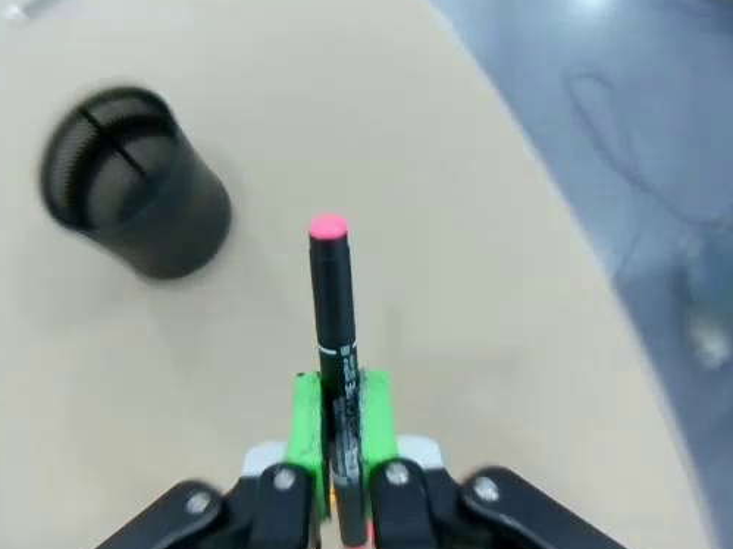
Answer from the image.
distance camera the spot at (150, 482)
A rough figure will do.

29 cm.

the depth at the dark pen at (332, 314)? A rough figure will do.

12 cm.

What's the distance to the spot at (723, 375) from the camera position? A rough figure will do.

113 cm.

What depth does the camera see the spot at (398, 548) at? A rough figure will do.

8 cm.

